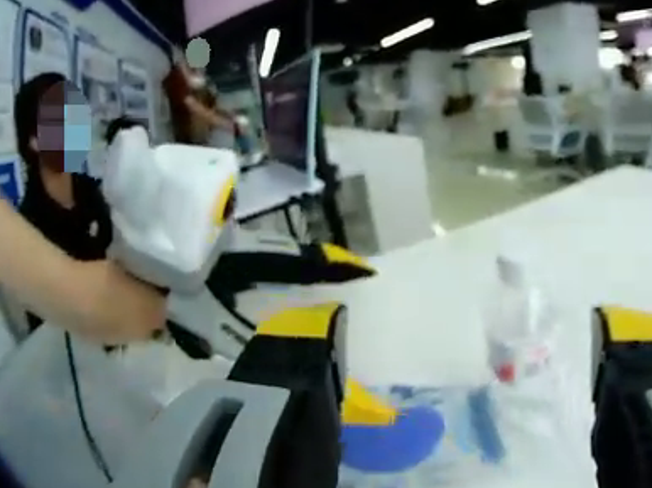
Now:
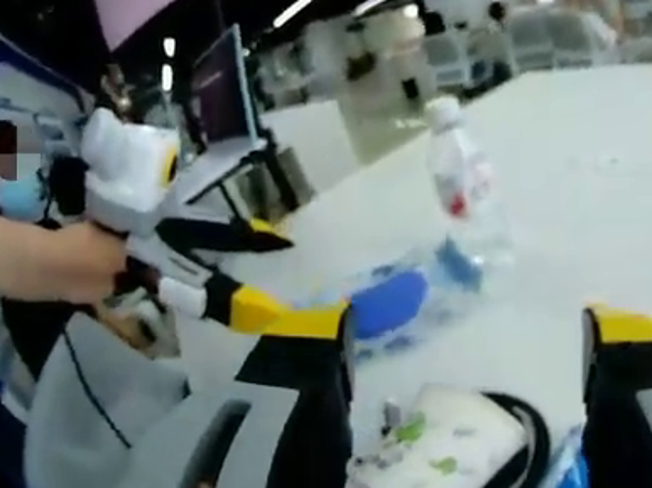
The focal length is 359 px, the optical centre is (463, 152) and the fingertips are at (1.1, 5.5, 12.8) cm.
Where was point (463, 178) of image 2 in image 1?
[518, 351]
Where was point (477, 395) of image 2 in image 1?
out of view
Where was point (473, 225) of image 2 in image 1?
[517, 390]
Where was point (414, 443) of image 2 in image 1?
out of view
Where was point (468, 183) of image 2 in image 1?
[523, 357]
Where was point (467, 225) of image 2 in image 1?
[510, 390]
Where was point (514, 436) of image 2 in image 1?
out of view
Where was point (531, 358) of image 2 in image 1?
out of view
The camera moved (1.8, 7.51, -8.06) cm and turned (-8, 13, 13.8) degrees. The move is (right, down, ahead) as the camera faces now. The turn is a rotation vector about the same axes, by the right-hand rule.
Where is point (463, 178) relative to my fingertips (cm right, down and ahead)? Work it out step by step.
Match in image 1: (518, 351)
Lens distortion: too large to triangulate
Depth ≈ 33.1 cm
Right of the camera = (x - centre x) × depth / focal length = (463 - 463) × 33.1 / 359 = 0.0 cm
Down from the camera = (y - centre y) × depth / focal length = (178 - 152) × 33.1 / 359 = 2.4 cm
From the fingertips = (right, down, depth) - fingertips = (0.0, 2.4, 33.1) - (1.1, 5.5, 12.8) = (-1.1, -3.1, 20.3) cm
Between the fingers? no
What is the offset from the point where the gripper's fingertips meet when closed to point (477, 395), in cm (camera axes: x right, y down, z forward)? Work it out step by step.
Match in image 1: out of view, so can't triangulate
Depth ≈ 16.2 cm
Right of the camera ≈ 0.7 cm
Down from the camera ≈ 13.2 cm
From the fingertips = (right, down, depth) - fingertips = (0.7, 13.2, 16.2) - (1.1, 5.5, 12.8) = (-0.4, 7.7, 3.4) cm
Between the fingers? no
